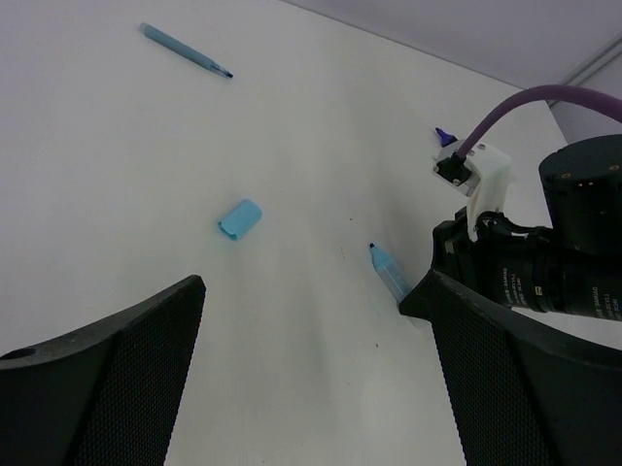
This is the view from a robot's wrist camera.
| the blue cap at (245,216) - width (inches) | 0.9 |
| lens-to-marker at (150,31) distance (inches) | 16.0 |
